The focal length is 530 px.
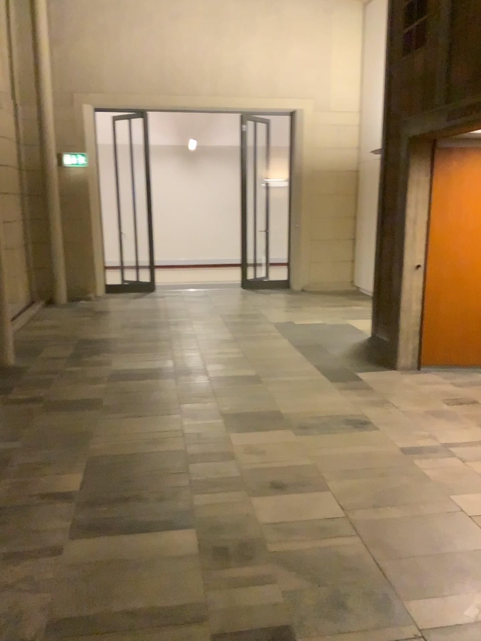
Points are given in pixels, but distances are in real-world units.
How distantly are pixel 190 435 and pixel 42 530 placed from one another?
1.24 m

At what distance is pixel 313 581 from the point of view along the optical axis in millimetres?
2205

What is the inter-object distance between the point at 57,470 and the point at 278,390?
1983 millimetres

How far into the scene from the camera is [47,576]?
2229mm

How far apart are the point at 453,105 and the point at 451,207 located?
93 centimetres

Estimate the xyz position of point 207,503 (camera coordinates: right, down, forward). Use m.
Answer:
(-0.16, 0.99, 2.78)

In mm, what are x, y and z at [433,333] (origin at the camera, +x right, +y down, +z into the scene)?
(1791, 181, 4938)

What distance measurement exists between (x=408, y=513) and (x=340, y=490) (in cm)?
37

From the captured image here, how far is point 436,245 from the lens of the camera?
15.7 feet

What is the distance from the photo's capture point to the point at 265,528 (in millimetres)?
2566

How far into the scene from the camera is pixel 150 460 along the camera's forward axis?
324cm

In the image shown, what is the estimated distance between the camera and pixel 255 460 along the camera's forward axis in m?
3.26

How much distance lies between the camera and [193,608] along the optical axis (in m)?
2.06

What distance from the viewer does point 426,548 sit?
95.4 inches

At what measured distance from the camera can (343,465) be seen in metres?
3.20

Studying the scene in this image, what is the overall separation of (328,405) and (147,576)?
2.25 metres

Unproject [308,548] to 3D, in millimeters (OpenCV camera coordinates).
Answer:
(310, 1062, 2416)

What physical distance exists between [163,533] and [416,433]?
6.39ft
